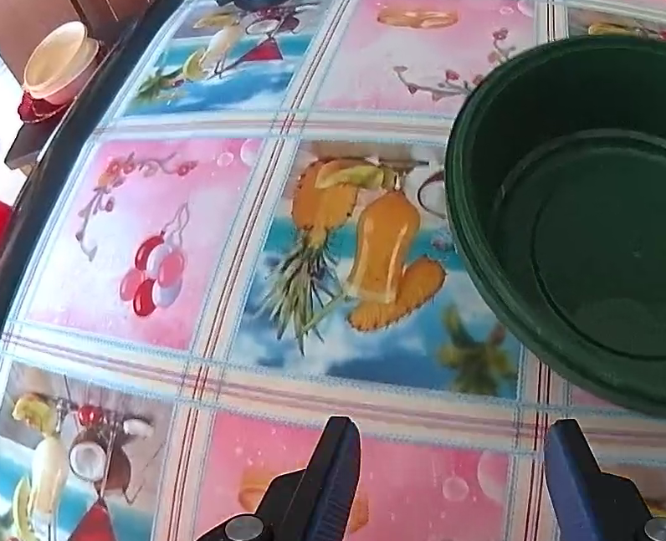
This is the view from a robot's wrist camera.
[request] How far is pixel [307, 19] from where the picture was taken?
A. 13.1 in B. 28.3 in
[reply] A.
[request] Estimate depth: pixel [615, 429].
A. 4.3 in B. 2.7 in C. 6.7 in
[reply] C.
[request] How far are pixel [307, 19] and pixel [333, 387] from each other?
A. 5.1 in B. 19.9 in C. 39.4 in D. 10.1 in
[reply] D.
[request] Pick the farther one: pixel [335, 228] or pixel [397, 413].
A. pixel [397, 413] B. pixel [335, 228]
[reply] B.
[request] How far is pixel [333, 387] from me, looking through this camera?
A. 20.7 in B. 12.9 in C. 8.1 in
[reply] C.
